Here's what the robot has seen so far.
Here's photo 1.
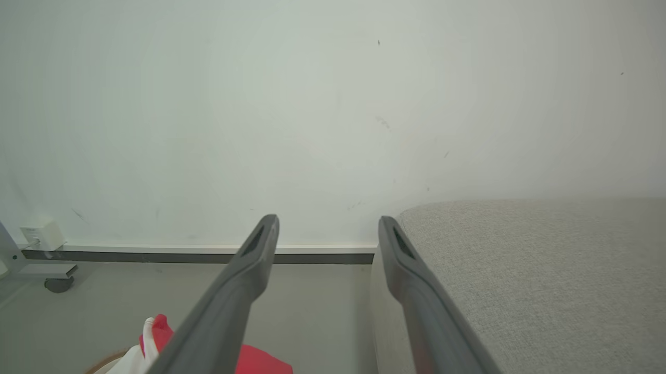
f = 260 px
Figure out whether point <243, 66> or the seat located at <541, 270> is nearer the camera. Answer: seat located at <541, 270>
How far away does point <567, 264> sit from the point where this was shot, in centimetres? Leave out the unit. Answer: 26.1
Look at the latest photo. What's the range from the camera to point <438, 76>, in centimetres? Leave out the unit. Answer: 54.0
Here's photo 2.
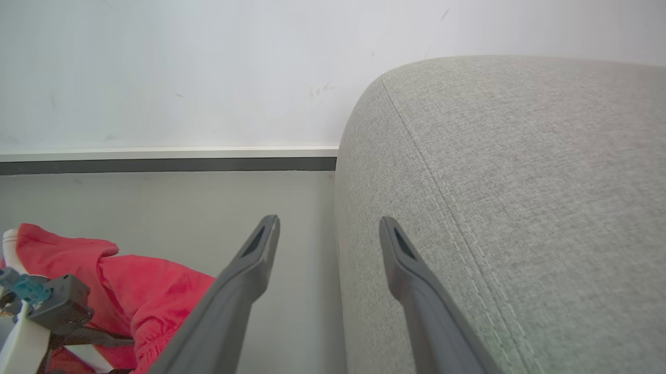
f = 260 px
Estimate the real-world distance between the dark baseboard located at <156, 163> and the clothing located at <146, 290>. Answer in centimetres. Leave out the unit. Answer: 48.8
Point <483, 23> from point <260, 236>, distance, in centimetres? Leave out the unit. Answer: 57.7
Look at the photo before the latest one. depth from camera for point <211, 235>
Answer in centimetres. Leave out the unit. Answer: 76.1
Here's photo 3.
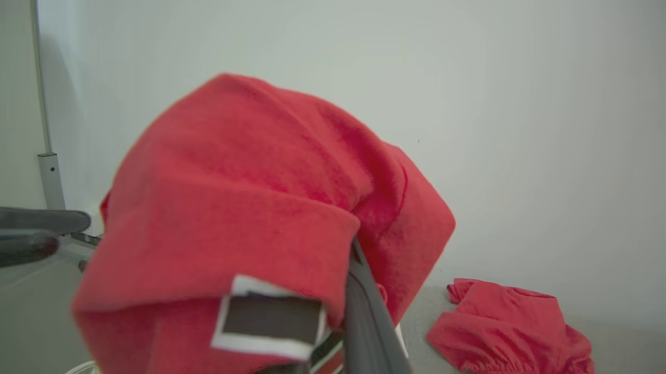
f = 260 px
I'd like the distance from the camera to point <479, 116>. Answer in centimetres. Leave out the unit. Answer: 58.9
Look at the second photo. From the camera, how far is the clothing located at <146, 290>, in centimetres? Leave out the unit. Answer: 24.0
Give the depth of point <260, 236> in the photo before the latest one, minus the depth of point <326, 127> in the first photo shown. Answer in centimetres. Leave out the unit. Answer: -50.8
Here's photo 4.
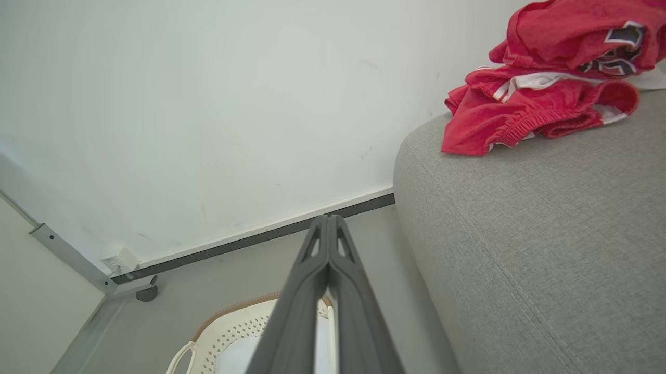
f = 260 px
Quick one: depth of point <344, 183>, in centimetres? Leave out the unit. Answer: 79.9
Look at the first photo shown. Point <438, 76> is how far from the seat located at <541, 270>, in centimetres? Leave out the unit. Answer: 44.8
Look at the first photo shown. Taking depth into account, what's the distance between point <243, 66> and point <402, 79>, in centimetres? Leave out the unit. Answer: 34.4
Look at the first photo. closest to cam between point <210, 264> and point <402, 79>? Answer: point <402, 79>
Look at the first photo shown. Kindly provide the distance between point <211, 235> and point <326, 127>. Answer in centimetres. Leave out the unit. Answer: 47.2
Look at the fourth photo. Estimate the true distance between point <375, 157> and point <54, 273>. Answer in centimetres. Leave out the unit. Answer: 102.1
